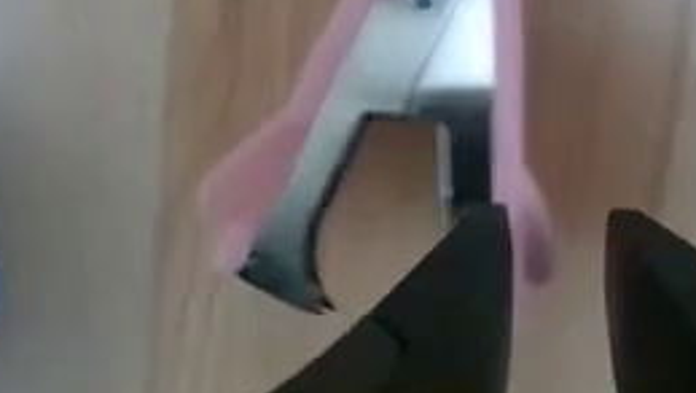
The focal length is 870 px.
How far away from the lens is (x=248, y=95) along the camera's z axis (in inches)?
5.34

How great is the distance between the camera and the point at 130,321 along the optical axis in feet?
0.491

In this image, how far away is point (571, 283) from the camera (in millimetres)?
135

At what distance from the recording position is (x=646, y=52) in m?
0.123

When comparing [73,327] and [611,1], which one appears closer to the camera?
[611,1]

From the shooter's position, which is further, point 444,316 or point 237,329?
point 237,329

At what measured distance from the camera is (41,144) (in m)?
0.144

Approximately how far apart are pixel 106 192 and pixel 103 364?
0.095ft

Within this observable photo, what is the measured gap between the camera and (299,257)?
124 mm

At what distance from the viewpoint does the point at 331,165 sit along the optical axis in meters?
0.122

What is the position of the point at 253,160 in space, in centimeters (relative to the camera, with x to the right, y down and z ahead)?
(-1.3, -0.6, 13.4)

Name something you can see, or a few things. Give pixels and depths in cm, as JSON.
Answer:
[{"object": "pink staple remover", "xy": [396, 103], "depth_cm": 11.9}]

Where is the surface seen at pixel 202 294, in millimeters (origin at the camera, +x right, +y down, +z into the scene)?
(-22, 15, 146)

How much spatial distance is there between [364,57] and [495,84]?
0.018 m

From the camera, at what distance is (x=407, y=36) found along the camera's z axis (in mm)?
117

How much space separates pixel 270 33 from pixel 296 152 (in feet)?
0.062

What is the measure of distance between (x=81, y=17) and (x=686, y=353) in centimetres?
10.2
